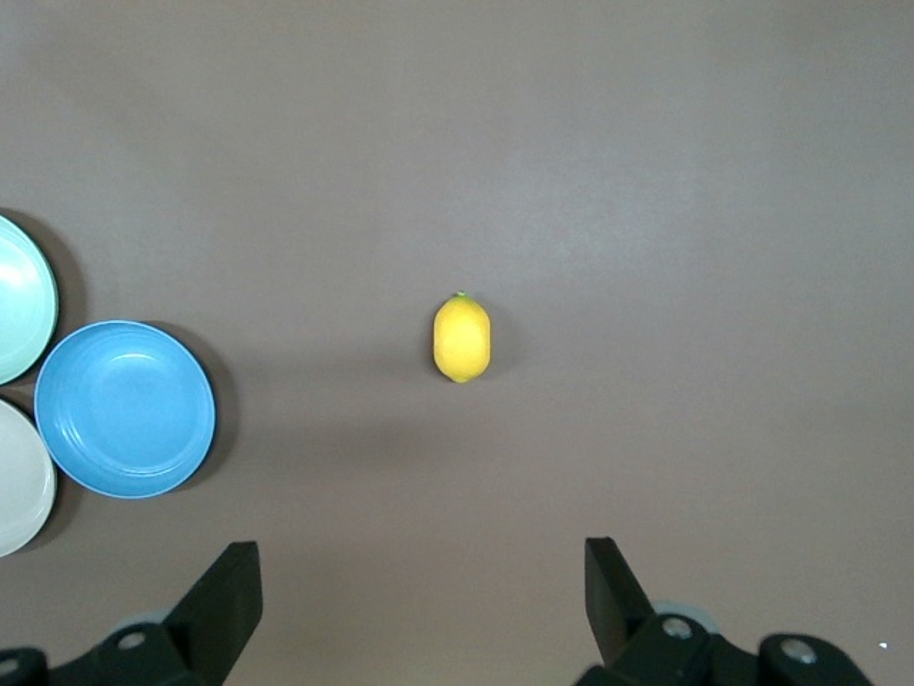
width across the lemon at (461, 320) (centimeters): 5.5
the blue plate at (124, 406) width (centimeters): 19.5
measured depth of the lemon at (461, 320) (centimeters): 54.8
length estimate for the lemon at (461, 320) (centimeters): 9.2
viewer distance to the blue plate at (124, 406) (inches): 24.2
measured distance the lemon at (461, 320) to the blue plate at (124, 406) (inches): 15.5
